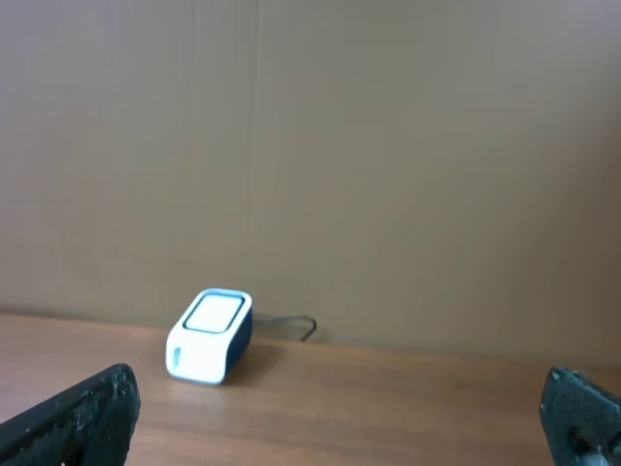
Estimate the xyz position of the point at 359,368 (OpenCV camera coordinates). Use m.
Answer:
(0.073, 0.201, 0.620)

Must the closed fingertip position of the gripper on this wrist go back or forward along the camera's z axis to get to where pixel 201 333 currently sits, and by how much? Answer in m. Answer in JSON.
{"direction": "forward", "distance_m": 0.493}

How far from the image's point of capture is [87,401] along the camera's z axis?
80mm

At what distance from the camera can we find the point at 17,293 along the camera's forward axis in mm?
785

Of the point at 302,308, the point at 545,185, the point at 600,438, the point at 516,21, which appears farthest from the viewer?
the point at 302,308

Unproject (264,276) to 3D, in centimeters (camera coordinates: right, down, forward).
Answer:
(-7.3, 7.1, 69.4)

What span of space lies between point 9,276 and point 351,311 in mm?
610

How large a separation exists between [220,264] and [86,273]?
246 mm

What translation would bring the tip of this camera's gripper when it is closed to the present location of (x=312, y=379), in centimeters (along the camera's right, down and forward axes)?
(-0.3, 17.2, 49.6)

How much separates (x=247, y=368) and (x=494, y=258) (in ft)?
1.318

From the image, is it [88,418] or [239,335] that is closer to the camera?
[88,418]

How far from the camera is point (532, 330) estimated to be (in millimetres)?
632

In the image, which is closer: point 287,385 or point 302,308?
point 287,385

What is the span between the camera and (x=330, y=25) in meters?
0.575

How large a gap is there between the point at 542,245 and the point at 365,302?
11.10 inches

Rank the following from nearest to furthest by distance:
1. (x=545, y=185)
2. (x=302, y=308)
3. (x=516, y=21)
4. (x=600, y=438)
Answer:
(x=600, y=438)
(x=516, y=21)
(x=545, y=185)
(x=302, y=308)

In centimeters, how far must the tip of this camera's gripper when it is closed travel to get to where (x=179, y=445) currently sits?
44.9

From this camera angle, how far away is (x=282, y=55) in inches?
23.54

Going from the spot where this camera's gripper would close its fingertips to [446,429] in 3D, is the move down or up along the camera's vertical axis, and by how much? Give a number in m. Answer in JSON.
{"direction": "down", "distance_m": 0.199}

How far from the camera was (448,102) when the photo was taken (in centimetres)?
57.3

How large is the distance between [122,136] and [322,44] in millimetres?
343

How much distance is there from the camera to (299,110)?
614mm

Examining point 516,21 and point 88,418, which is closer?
point 88,418

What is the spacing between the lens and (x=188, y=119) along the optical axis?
65.0cm

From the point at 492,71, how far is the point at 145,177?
54.4 cm

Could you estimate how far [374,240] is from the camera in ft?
2.111

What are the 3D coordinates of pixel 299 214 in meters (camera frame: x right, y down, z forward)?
(-0.016, -0.029, 0.656)
